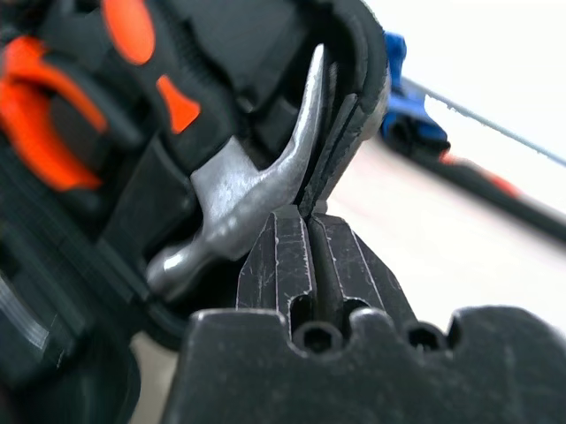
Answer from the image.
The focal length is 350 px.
pixel column 103, row 331 range from camera	5.8 in
pixel column 434, row 255 depth value	10.4 in
closer: pixel column 17, row 221 or pixel column 449, row 298	Pixel column 17, row 221
